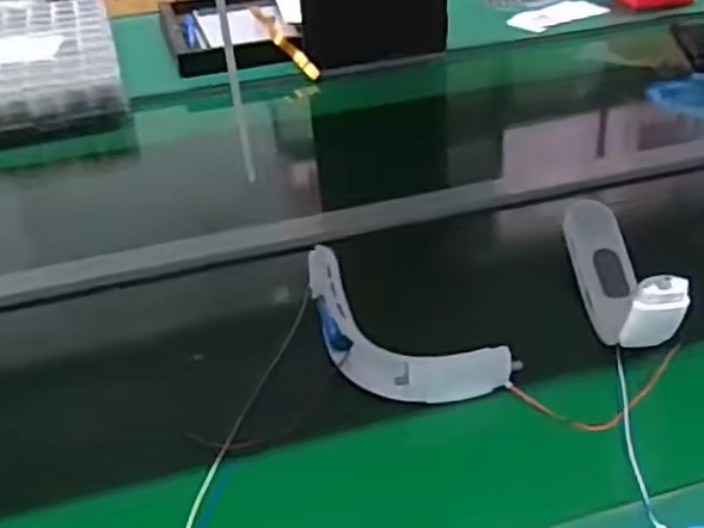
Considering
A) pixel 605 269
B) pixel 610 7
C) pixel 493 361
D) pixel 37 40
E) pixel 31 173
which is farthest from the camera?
pixel 610 7

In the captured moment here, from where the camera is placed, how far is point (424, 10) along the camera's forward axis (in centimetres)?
124.4

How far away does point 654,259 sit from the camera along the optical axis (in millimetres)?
1207

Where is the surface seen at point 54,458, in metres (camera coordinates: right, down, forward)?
(-0.502, 0.328, 1.429)

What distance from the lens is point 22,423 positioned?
4.629 feet

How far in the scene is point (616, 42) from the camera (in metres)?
1.529

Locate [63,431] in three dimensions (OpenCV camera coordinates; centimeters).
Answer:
(-48.5, 28.4, 142.8)

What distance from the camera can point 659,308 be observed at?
59.7 cm

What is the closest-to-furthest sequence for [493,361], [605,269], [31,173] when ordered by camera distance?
1. [493,361]
2. [605,269]
3. [31,173]

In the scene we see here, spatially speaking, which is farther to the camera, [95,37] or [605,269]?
[95,37]

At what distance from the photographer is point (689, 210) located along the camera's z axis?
1.150 m

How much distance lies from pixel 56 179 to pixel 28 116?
109mm

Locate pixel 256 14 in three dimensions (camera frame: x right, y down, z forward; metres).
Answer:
(-0.164, -0.431, 1.441)

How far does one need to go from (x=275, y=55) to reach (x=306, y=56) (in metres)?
0.048

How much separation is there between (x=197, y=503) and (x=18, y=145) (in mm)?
736

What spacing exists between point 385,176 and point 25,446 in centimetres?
74.9

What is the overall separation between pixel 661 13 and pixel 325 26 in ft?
2.156

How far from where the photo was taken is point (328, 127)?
1310 mm

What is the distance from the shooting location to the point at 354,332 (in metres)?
0.686

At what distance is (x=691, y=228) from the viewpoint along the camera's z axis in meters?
1.156

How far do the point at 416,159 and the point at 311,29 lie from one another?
10.41 inches

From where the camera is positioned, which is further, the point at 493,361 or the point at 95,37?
the point at 95,37
